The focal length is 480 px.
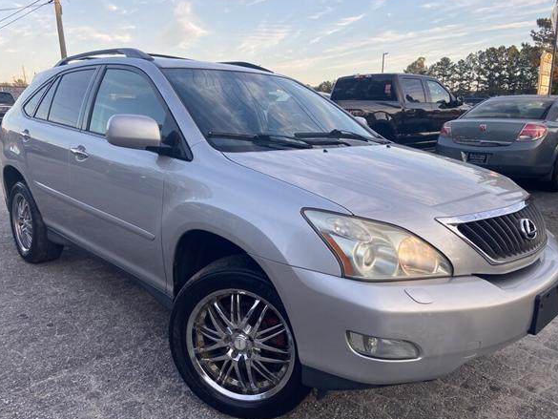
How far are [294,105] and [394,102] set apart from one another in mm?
6910

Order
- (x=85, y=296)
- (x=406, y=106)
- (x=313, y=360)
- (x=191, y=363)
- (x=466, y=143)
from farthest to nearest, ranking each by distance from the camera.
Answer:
(x=406, y=106)
(x=466, y=143)
(x=85, y=296)
(x=191, y=363)
(x=313, y=360)

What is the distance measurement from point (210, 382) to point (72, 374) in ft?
2.76

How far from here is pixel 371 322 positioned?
178 centimetres

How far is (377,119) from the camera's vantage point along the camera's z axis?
955 centimetres

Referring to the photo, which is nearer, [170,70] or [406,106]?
[170,70]

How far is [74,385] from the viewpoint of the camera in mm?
2525

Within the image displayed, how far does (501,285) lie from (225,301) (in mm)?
1248

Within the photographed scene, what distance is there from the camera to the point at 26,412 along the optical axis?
2.30m

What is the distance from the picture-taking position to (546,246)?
2.50 metres

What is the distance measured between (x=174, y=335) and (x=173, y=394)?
1.07 ft

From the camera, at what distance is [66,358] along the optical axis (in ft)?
9.12

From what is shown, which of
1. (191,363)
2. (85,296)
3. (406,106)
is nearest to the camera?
(191,363)

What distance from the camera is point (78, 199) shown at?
331 cm

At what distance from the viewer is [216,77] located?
121 inches

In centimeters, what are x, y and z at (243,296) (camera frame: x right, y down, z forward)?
(-16, 40, 223)

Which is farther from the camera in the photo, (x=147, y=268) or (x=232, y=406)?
(x=147, y=268)

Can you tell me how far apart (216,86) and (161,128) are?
50 centimetres

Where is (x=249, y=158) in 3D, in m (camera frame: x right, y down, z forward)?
(-0.15, -0.25, 2.39)

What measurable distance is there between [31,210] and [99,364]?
196cm

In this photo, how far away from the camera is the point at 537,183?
790cm

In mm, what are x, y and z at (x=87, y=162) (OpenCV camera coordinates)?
(-1272, -310, 3156)

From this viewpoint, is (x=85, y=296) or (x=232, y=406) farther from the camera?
(x=85, y=296)
